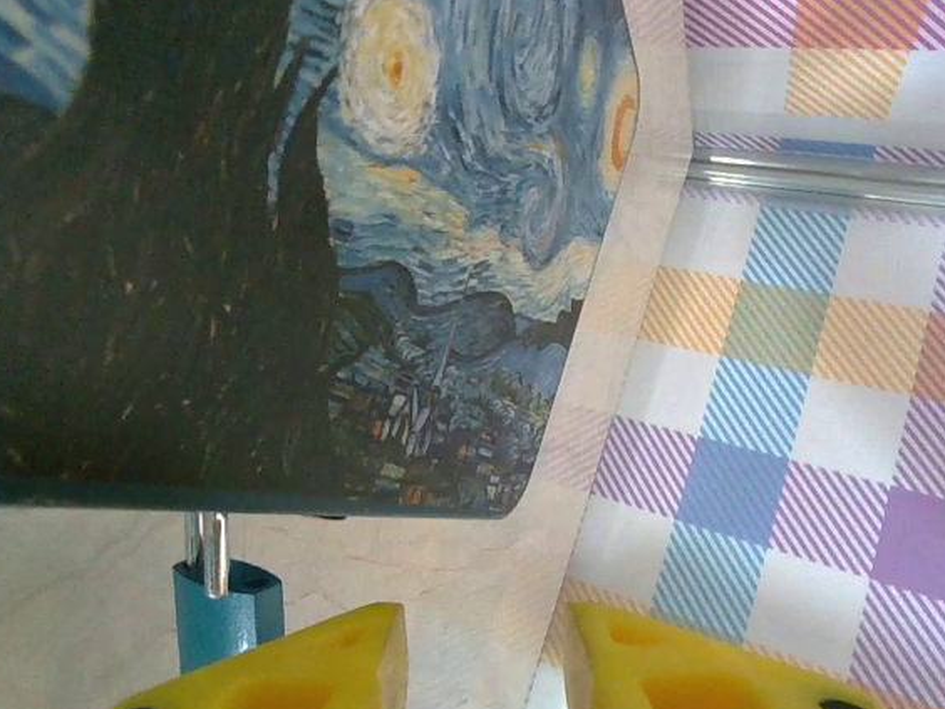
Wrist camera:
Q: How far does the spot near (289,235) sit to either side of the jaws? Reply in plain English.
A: Maybe 0.023 metres to the left.
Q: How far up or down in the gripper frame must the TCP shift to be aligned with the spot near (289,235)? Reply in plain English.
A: A correction of 0.055 metres up.
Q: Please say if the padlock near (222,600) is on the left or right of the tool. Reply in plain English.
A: Looks like left.
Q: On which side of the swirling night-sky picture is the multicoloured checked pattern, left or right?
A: Right
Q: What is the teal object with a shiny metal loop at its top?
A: It is a padlock.
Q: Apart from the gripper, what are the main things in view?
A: Starry-night printed item, padlock, checked cloth, clear rod
